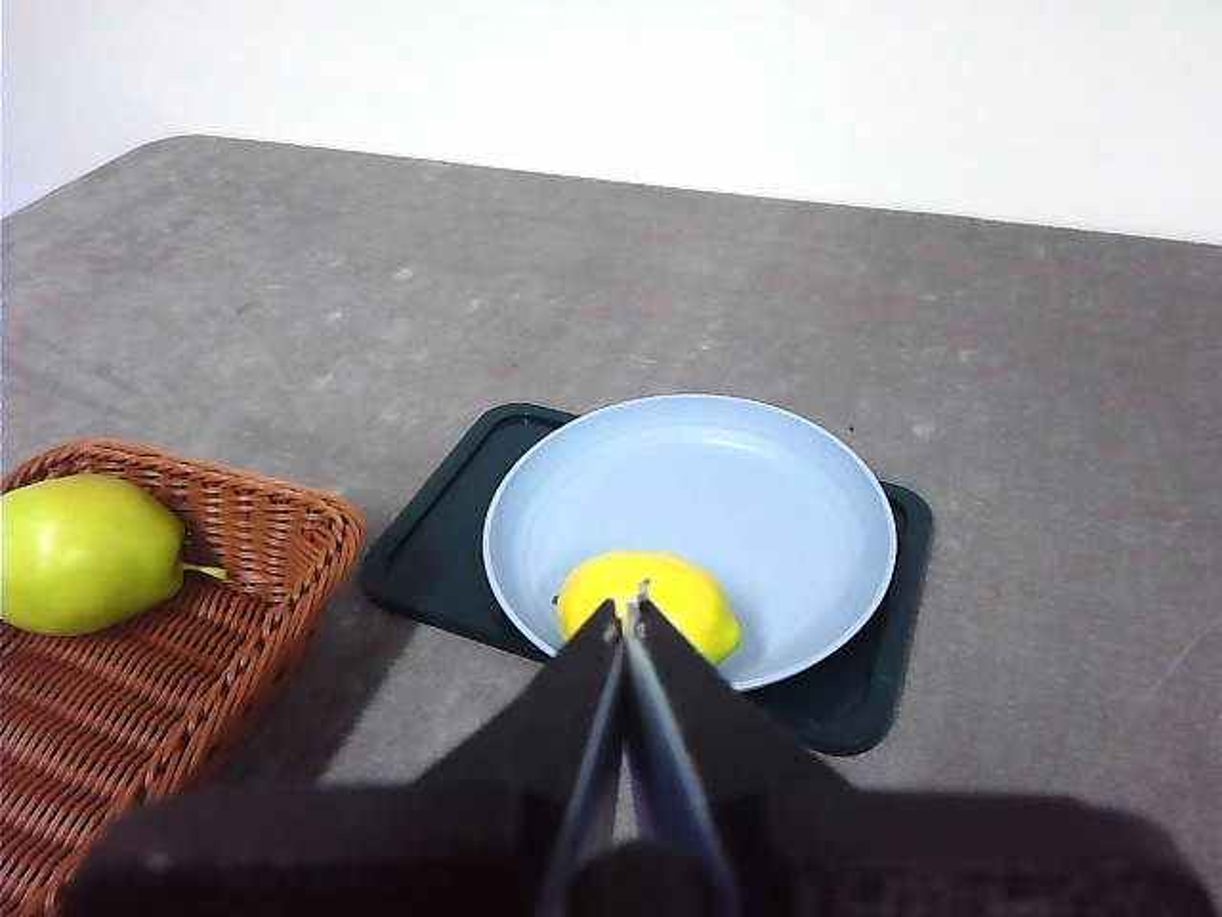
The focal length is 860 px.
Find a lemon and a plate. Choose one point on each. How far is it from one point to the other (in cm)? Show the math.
Lemon: pixel (690, 602), depth ~ 34.8 cm
Plate: pixel (705, 488), depth ~ 46.2 cm
Offset in the image plane ~ 4.5 cm
Depth offset = 46.2 - 34.8 = 11.4 cm
Total distance = sqrt(offset in the image plane**2 + depth offset**2) = sqrt(4.5**2 + 11.4**2) = 12.3 cm
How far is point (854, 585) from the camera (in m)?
0.398
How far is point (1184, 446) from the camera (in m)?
0.482
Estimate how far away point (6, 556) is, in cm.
37.5
